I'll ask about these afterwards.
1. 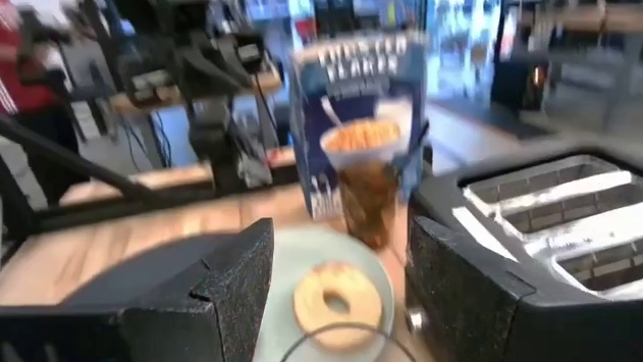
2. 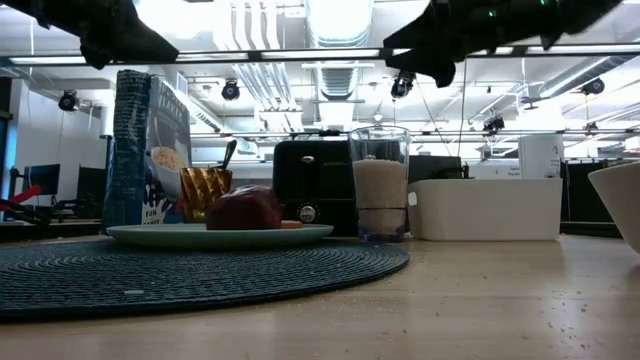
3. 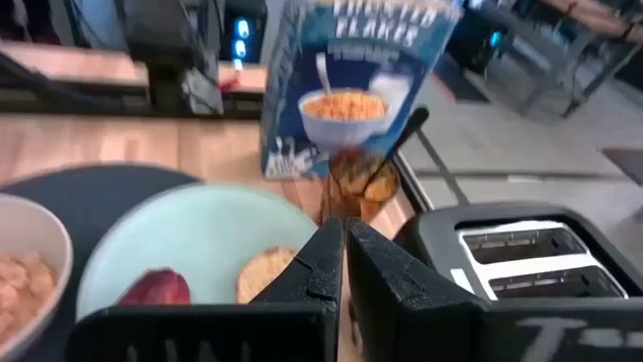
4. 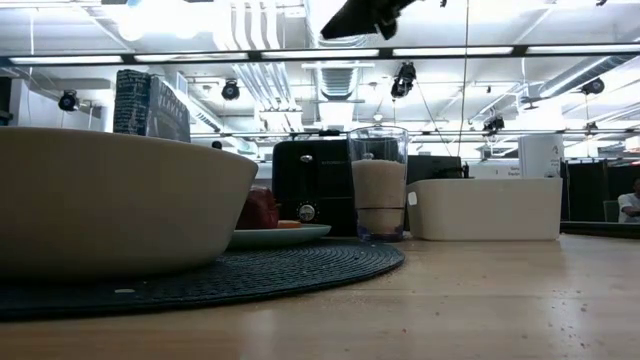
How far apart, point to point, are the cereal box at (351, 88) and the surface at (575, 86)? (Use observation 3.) About 350.0cm
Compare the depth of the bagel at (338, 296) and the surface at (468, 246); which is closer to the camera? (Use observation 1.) The surface at (468, 246)
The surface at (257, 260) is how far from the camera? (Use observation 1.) About 8.4cm
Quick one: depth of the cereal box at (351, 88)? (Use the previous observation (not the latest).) About 42.2cm
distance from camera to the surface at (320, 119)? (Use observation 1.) About 48.5cm
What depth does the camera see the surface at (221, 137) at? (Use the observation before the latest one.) About 53.7cm
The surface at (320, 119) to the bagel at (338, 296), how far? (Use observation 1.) About 24.4cm
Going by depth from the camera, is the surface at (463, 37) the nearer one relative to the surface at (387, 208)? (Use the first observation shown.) No
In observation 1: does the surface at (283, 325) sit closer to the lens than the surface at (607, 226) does No
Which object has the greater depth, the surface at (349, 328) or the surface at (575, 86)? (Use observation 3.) The surface at (575, 86)
